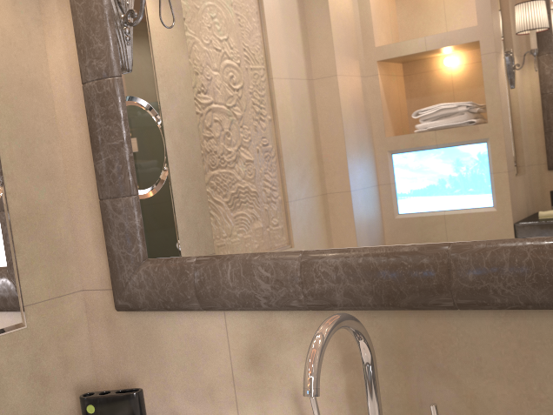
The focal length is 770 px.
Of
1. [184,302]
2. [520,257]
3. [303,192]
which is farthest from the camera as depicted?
[184,302]

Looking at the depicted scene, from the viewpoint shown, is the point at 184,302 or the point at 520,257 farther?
the point at 184,302

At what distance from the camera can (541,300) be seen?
41.3 inches

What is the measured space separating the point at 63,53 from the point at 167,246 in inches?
17.6

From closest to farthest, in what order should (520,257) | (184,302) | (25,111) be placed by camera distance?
(520,257), (184,302), (25,111)

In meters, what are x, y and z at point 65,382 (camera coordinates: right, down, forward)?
(-0.42, 0.35, 1.51)

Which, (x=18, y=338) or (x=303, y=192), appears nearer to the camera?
(x=303, y=192)

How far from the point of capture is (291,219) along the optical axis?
4.14ft

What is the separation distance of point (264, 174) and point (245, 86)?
0.49ft

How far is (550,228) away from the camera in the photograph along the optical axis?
1.05 meters

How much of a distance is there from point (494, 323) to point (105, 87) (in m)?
0.80

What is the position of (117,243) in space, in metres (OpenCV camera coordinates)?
(-0.30, 0.07, 1.45)

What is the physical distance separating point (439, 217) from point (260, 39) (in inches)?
16.1

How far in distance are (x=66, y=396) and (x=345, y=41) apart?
0.88m

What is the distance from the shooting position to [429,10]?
1101 mm

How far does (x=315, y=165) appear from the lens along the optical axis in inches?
48.3

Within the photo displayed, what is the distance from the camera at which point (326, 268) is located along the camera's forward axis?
1.22 metres

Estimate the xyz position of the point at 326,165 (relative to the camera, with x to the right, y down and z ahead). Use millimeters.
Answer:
(78, -65, 1217)

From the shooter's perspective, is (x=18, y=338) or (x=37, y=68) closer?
(x=18, y=338)

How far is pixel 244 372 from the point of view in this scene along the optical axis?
1.37 meters

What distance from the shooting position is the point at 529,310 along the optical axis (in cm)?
109

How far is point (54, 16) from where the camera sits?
1.52 meters

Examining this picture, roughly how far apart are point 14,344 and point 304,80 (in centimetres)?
73
